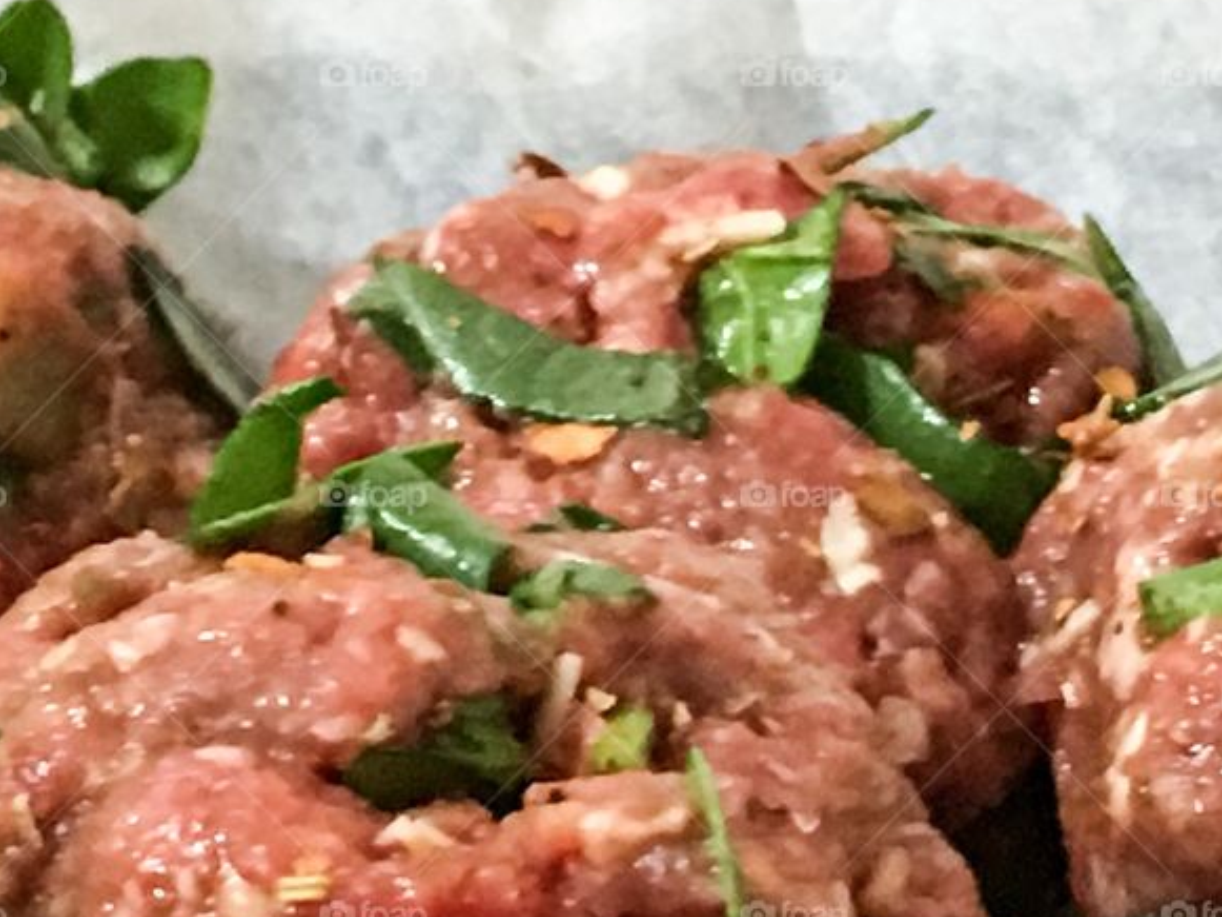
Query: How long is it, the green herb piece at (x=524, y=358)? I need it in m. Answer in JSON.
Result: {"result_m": 0.024}
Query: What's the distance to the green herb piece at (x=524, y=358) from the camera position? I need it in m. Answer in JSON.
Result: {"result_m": 0.238}
